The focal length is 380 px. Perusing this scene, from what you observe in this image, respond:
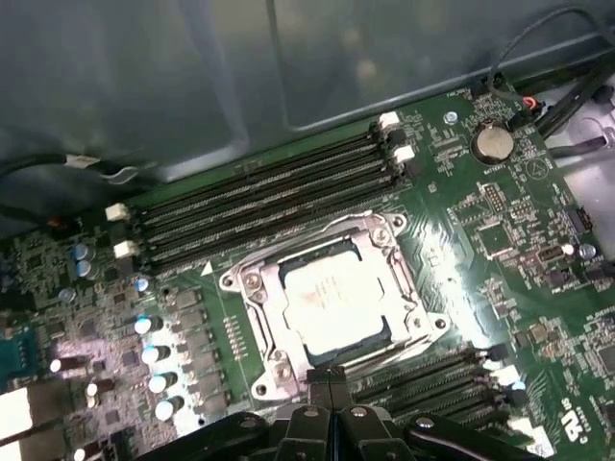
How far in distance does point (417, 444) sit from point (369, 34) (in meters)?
0.15

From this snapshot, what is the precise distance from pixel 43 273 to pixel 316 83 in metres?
0.17

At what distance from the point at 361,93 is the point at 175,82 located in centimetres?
9.4

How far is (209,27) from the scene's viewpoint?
0.12m

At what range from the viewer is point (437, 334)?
0.19 m

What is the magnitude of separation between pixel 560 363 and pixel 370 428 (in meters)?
0.14

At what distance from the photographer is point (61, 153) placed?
161 mm

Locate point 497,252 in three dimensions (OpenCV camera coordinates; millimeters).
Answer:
(100, 9, 199)

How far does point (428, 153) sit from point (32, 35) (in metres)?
0.18

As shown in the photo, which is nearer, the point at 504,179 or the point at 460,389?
the point at 460,389

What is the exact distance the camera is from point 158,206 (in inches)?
7.99

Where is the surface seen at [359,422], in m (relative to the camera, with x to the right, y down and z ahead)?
(0.015, 0.052, 0.105)

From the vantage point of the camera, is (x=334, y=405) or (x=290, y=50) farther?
(x=290, y=50)

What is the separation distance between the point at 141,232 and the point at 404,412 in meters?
0.16

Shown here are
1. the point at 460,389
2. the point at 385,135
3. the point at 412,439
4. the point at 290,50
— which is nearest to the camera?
the point at 412,439

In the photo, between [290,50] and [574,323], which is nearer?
[290,50]

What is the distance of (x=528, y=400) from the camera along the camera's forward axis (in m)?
0.18

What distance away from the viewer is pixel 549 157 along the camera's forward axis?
8.28 inches

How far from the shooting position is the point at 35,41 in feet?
0.36

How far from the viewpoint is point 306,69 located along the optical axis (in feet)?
0.53

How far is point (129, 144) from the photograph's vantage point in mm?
173

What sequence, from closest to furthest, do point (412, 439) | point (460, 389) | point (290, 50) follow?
1. point (412, 439)
2. point (290, 50)
3. point (460, 389)

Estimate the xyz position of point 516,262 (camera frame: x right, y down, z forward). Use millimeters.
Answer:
(110, 15, 197)
